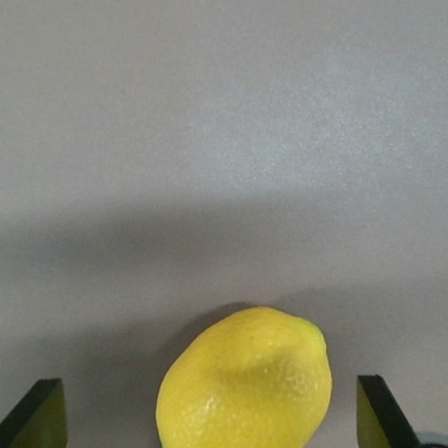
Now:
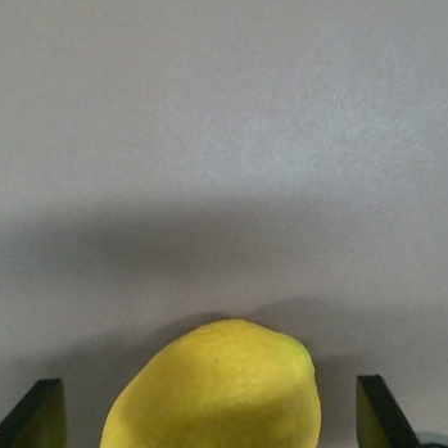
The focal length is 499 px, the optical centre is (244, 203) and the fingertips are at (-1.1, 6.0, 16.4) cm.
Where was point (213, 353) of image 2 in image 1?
[248, 334]
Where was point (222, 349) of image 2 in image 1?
[255, 331]
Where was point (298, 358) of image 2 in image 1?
[313, 339]
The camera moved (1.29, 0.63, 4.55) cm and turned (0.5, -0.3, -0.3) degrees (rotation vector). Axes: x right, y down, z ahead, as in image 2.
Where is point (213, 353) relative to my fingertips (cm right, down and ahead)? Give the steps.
In image 1: (248, 334)
Lens distortion: small
Without the rotation = (248, 334) rotated by (-0.5, 0.3, 0.3) degrees = (250, 339)
Shift in x = 250 - 213 = 37 px
Pixels from centre = 250 - 244 = 6 px
Depth = (focal length * move right - pixels from centre * move ahead) / shift = (499 * 1.29 - 6 * 4.55) / 37 = (643.71 - 27.3) / 37 = 616.41 / 37 = 16.7 cm
Right of the camera = (x - centre x) * depth / focal length = (213 - 244) * 16.7 / 499 = -1.0 cm
Down from the camera = (y - centre y) * depth / focal length = (353 - 203) * 16.7 / 499 = 5.0 cm
From the fingertips = (right, down, depth) - fingertips = (-1.0, 5.0, 16.7) - (-1.1, 6.0, 16.4) = (0.1, -1.0, 0.3) cm
Would closing now pinch that exact spot? yes
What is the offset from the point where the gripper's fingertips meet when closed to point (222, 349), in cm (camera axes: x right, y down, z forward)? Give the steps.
In image 1: (255, 331)
Lens distortion: small
Without the rotation = (255, 331) rotated by (-0.5, 0.3, 0.3) degrees = (257, 336)
Shift in x = 257 - 222 = 35 px
Pixels from centre = 257 - 244 = 13 px
Depth = (focal length * move right - pixels from centre * move ahead) / shift = (499 * 1.29 - 13 * 4.55) / 35 = (643.71 - 59.15) / 35 = 584.56 / 35 = 16.7 cm
Right of the camera = (x - centre x) * depth / focal length = (222 - 244) * 16.7 / 499 = -0.7 cm
Down from the camera = (y - centre y) * depth / focal length = (349 - 203) * 16.7 / 499 = 4.9 cm
From the fingertips = (right, down, depth) - fingertips = (-0.7, 4.9, 16.7) - (-1.1, 6.0, 16.4) = (0.4, -1.1, 0.3) cm
Would closing now pinch that exact spot? maybe
